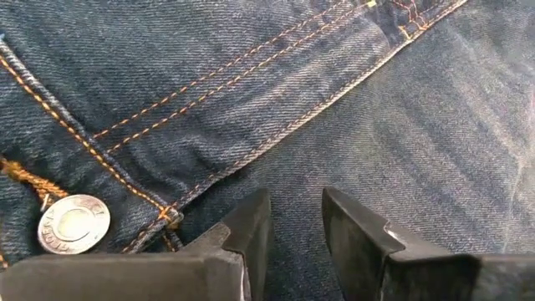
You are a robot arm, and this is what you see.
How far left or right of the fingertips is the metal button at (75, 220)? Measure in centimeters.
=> Left 7.3 centimetres.
